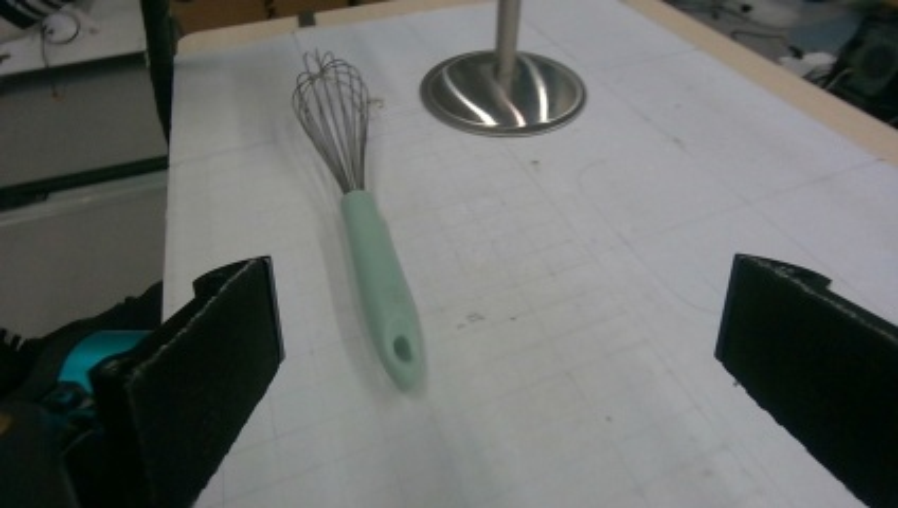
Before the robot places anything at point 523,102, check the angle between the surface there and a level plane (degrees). roughly 8°
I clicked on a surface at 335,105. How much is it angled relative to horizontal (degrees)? roughly 0°
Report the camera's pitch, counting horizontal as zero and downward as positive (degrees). roughly 48°
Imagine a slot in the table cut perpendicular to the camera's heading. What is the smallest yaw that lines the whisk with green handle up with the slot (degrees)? roughly 75°
